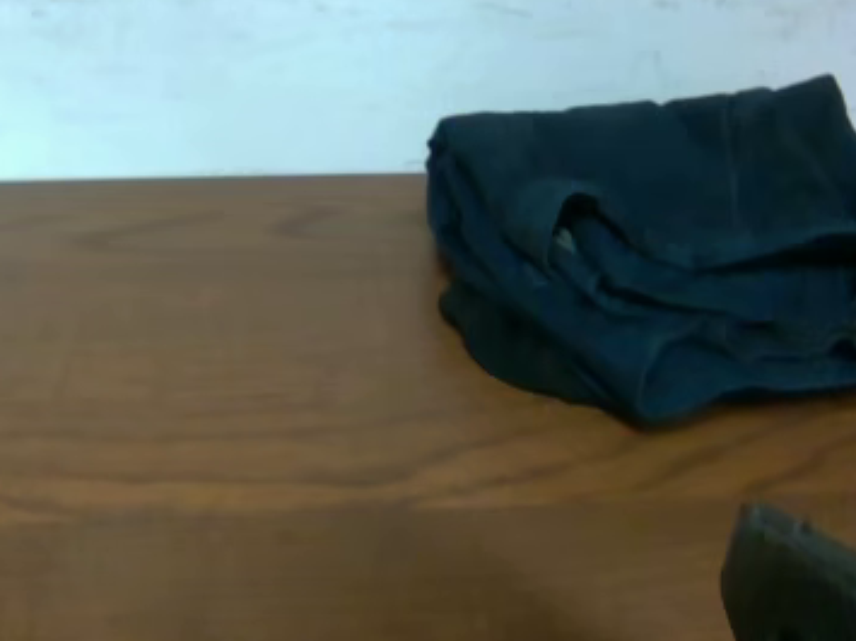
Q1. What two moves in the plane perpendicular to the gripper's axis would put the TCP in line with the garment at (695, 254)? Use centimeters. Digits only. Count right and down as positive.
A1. 17.9, 7.5

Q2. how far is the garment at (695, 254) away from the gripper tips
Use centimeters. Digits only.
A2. 35.1

